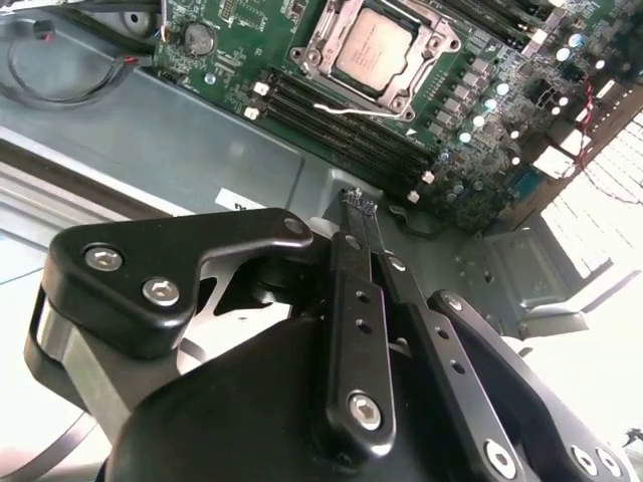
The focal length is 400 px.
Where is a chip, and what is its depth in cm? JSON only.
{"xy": [372, 57], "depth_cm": 27.5}
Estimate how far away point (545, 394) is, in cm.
9.1
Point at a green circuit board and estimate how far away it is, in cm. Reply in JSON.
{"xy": [257, 32], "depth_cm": 28.2}
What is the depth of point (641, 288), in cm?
20.7
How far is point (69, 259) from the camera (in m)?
0.069
